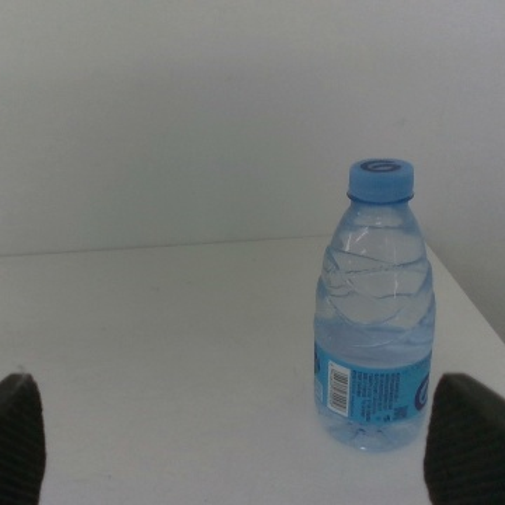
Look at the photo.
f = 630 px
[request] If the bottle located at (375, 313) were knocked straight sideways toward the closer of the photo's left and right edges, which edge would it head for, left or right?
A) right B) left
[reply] A
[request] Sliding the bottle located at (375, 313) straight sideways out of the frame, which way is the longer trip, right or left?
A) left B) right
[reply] A
